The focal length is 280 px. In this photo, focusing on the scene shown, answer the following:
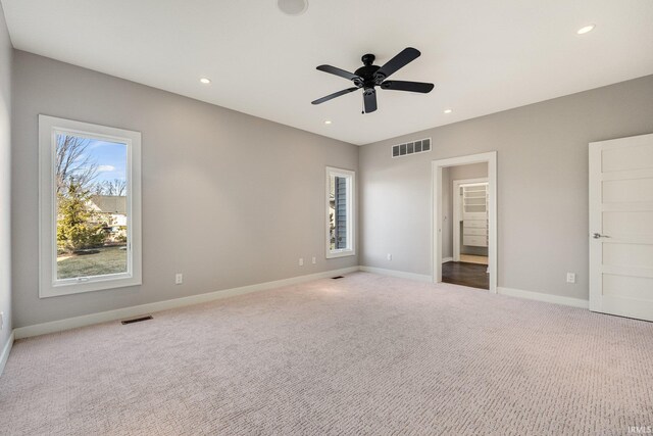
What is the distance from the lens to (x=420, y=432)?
160cm

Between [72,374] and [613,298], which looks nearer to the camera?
[72,374]

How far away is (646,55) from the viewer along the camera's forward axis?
290cm

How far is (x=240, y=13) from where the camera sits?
2.33 m

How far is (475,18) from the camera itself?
2369 millimetres

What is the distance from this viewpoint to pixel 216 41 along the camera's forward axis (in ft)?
8.80

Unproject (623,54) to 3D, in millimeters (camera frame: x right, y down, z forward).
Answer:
(3004, -1649, 2877)

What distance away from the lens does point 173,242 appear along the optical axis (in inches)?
151

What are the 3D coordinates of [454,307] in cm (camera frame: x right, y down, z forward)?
(172, 120, 382)

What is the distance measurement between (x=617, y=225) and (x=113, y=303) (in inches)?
240

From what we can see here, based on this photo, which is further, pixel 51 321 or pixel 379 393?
pixel 51 321

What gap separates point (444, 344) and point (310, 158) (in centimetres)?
393

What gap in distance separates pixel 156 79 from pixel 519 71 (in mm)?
4228

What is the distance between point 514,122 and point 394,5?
3125mm

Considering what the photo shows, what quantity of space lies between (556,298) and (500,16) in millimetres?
3658

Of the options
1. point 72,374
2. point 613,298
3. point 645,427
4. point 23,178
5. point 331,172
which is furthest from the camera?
point 331,172

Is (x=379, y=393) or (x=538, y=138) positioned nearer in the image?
(x=379, y=393)

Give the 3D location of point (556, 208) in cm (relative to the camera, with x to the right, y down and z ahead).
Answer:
(321, -13, 398)

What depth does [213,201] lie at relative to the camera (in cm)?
421

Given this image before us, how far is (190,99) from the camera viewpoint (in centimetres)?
398

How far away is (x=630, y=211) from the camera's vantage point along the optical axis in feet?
11.0

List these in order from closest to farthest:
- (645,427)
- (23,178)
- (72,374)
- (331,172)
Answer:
(645,427), (72,374), (23,178), (331,172)

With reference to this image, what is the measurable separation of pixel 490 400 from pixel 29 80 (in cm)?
497
